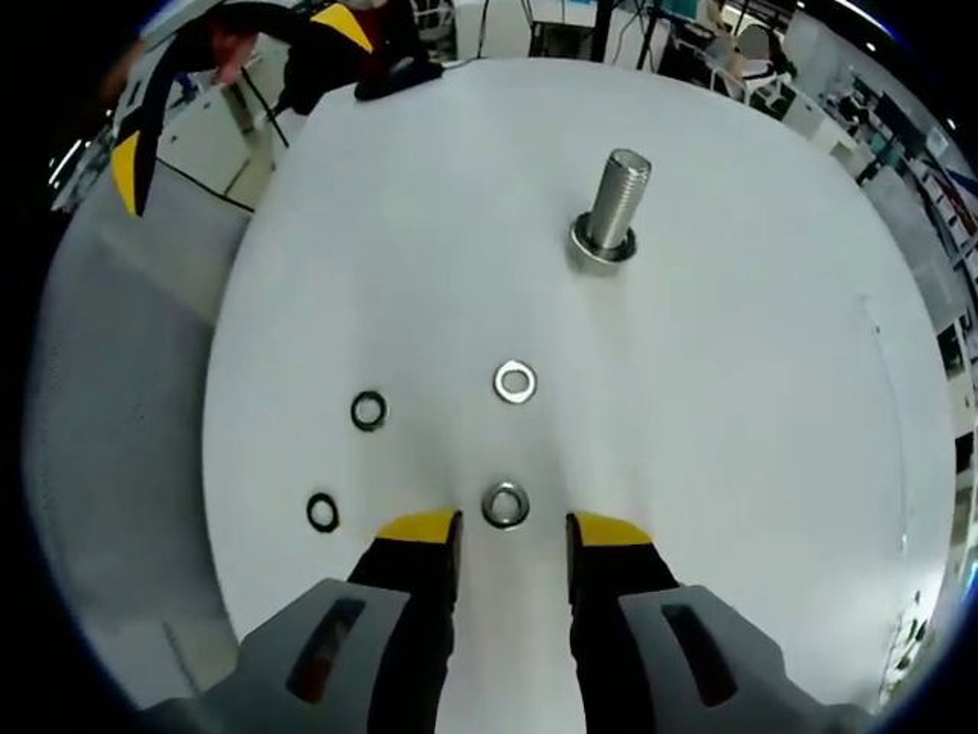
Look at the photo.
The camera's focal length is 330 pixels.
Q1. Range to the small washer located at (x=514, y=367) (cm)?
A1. 14.2 cm

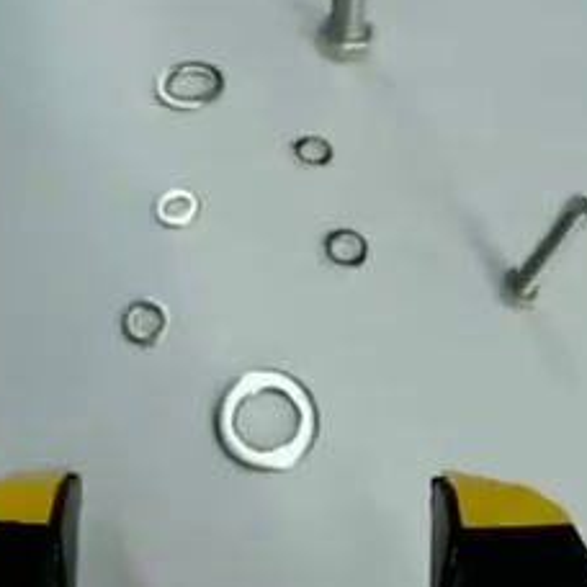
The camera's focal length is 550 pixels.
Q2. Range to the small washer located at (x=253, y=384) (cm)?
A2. 18.5 cm

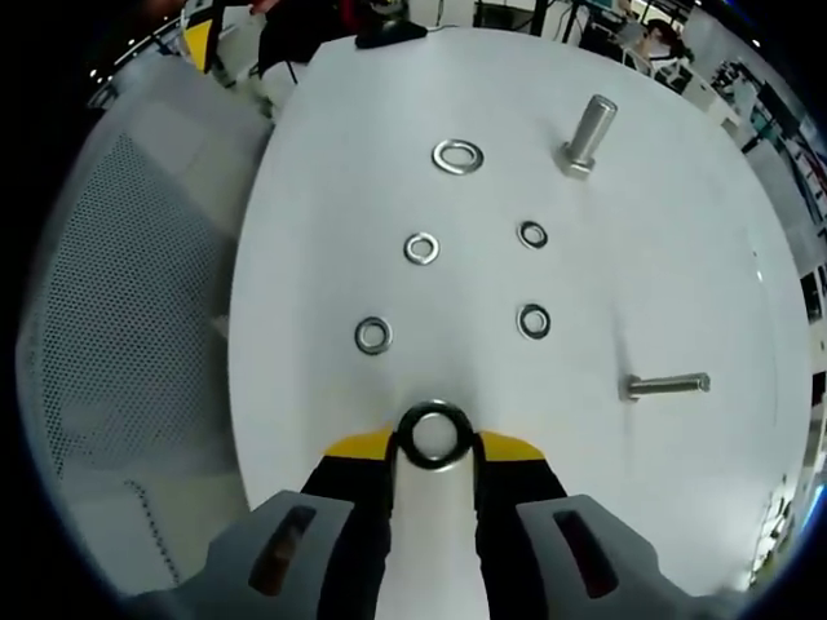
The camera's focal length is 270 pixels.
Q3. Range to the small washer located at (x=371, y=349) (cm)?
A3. 13.2 cm

